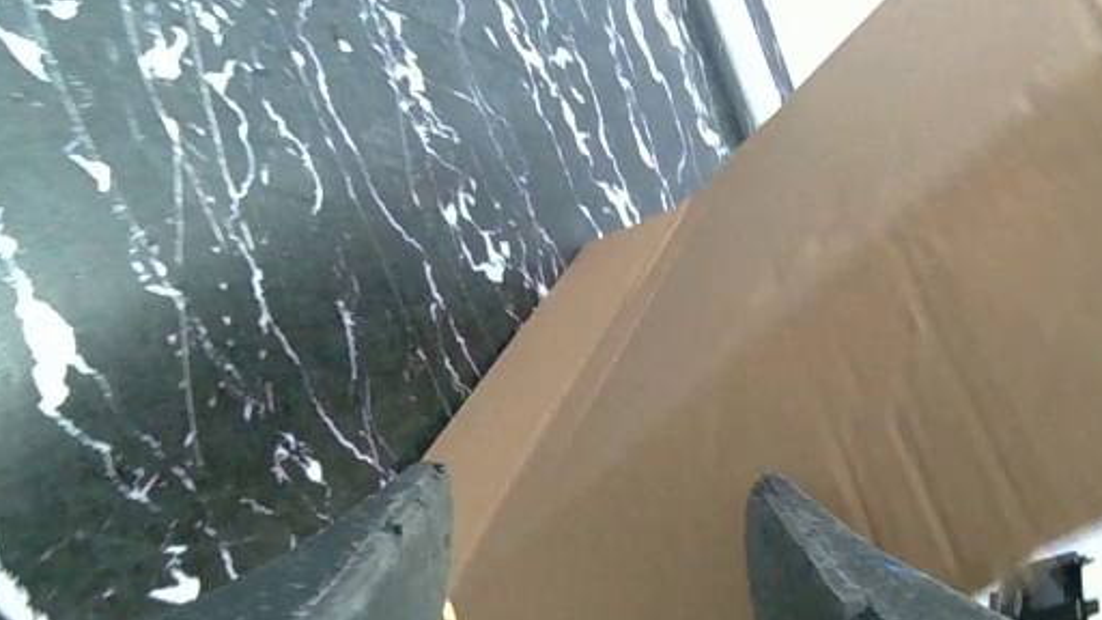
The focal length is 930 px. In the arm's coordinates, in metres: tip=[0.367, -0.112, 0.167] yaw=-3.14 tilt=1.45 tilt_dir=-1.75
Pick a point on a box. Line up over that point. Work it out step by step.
Box: at (909, 328)
Where the gripper would land: (90, 599)
Gap right in the image: about 0.015 m
Gap up in the image: about 0.020 m
Image right, in the arm's axes = (cos(yaw), sin(yaw)) = (cos(-3.14), sin(-3.14)) = (-1.000, -0.002)
Image up, in the arm's axes = (-sin(yaw), cos(yaw)) = (0.002, -1.000)
Move = gap right * image right + gap up * image up = 0.015 * (-1.000, -0.002) + 0.020 * (0.002, -1.000) = (-0.015, -0.020) m
New position = tip + move = (0.367, -0.112) + (-0.015, -0.020) = (0.352, -0.132) m
Length of the move = sqrt((-0.015)^2 + (-0.020)^2) = 0.025 m
Lined up before the move (within 0.02 m)? 0.025 >= 0.02, so no
